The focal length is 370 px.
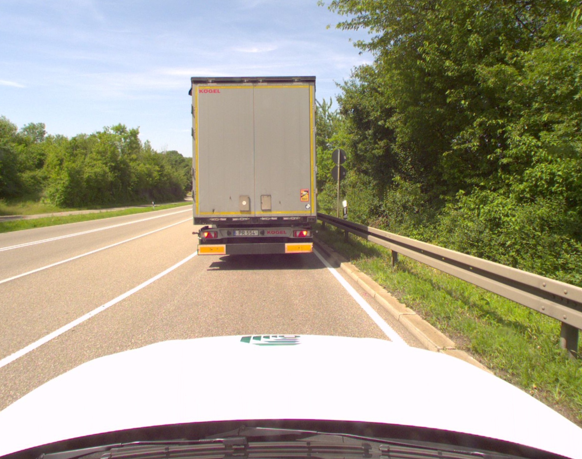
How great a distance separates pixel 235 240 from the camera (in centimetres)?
854

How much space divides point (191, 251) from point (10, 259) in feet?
14.9

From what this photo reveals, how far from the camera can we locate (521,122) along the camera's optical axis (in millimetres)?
7566

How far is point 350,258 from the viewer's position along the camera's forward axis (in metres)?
8.41

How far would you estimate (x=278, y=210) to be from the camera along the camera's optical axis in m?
7.75

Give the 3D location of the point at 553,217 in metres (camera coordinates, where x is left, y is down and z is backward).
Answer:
(-4.40, -0.23, -6.59)

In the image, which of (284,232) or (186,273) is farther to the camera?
(284,232)

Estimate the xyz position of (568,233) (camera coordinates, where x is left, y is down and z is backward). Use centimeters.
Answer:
(-440, 3, -628)

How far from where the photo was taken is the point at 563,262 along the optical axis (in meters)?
6.12

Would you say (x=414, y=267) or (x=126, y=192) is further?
(x=126, y=192)

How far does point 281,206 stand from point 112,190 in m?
50.0

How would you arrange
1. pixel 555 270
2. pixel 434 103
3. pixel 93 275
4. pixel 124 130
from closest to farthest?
pixel 555 270, pixel 93 275, pixel 434 103, pixel 124 130

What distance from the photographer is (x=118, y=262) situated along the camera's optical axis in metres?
8.45

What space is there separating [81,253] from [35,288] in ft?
13.4

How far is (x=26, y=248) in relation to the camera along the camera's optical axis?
10.9 meters

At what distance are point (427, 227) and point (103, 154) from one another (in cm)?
5162

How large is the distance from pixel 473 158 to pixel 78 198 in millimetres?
42474

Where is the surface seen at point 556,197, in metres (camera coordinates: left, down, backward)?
(-4.47, -0.56, -6.59)

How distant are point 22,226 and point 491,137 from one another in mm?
21186

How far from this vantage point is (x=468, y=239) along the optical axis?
8.76 meters

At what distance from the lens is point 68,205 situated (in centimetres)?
3961

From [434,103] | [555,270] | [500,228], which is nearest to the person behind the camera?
[555,270]

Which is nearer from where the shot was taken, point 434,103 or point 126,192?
point 434,103
